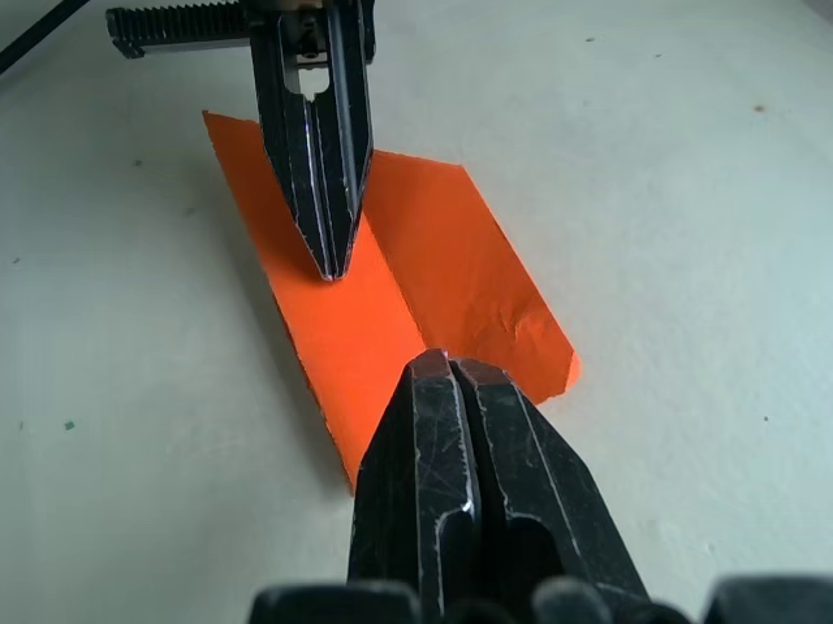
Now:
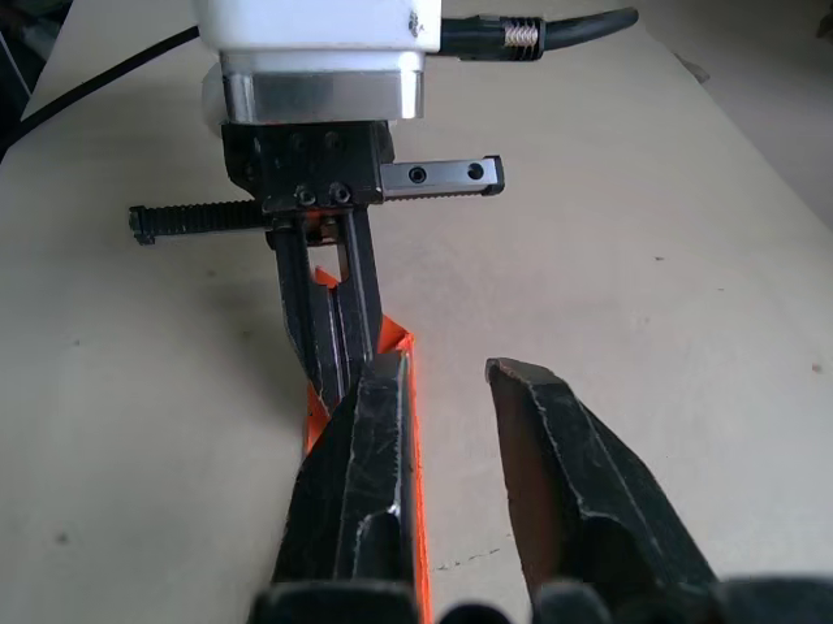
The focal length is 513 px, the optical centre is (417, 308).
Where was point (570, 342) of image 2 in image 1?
[511, 144]
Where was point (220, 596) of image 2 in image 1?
[226, 440]
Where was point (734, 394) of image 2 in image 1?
[679, 154]
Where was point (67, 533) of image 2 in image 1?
[66, 423]
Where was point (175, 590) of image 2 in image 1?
[182, 445]
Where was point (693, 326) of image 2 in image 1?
[630, 101]
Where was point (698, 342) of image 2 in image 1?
[637, 115]
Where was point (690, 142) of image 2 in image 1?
out of view
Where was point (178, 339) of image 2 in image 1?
[120, 233]
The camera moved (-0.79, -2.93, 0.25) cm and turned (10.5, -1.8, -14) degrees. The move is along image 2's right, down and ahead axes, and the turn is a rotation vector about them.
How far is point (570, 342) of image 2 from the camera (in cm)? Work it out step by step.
In image 1: (511, 144)
Lens distortion: small
Without the rotation = (511, 144) rotated by (-10.5, 1.8, 14) degrees = (549, 270)
Shift in y = 270 - 342 = -72 px
Pixels from centre = 270 - 308 = -38 px
Depth = (focal length · move down - pixels from centre · move ahead) / shift = (513 · (-2.93) - (-38) · 0.25) / (-72) = (-1503.09 - (-9.5)) / (-72) = -1493.59 / (-72) = 20.7 cm
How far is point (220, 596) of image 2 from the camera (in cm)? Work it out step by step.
In image 1: (226, 440)
Lens distortion: small
Without the rotation = (226, 440) rotated by (-10.5, 1.8, 14) degrees = (195, 491)
Shift in y = 491 - 596 = -105 px
Pixels from centre = 491 - 308 = 183 px
Depth = (focal length · move down - pixels from centre · move ahead) / shift = (513 · (-2.93) - 183 · 0.25) / (-105) = (-1503.09 - 45.75) / (-105) = -1548.84 / (-105) = 14.8 cm
